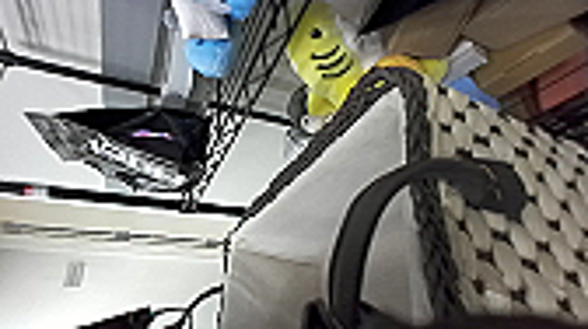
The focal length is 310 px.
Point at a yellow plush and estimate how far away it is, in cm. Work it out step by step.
Location: (327, 61)
Edges: (296, 66), (346, 49)
Apparent size = √((346 - 296)² + (66 - 49)²) = 53 px
True size ≈ 8.1 cm
Depth = focal length · true size / apparent size = 310 · 8.1 / 53 = 47.4 cm
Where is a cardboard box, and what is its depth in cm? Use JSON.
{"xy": [505, 22], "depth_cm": 38.7}
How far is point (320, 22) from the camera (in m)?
0.458
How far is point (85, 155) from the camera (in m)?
0.573
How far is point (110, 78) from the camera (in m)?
0.769
